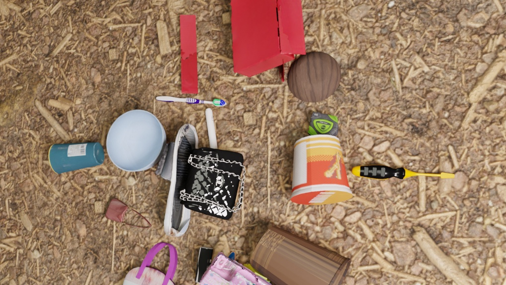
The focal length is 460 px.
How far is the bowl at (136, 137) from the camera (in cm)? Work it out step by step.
Edge pixels: (136, 109), (136, 171)
Actual size ≈ 15.1 cm
Size in the image = 171 − 109 = 62 px
Depth = focal length × actual size / size in the image = 460 × 15.1 / 62 = 112.0 cm
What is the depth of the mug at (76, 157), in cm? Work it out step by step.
Edge pixels: (48, 158), (104, 156)
Actual size ≈ 14.3 cm
Size in the image = √((104 − 48)² + (158 − 156)²) = 56 px
Depth = focal length × actual size / size in the image = 460 × 14.3 / 56 = 117.5 cm
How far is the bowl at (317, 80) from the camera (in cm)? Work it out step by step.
Edge pixels: (287, 76), (340, 76)
Actual size ≈ 11.9 cm
Size in the image = 340 − 287 = 53 px
Depth = focal length × actual size / size in the image = 460 × 11.9 / 53 = 103.3 cm
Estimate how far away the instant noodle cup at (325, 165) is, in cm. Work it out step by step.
Edge pixels: (321, 134), (321, 204)
Actual size ≈ 14.7 cm
Size in the image = 204 − 134 = 70 px
Depth = focal length × actual size / size in the image = 460 × 14.7 / 70 = 96.6 cm
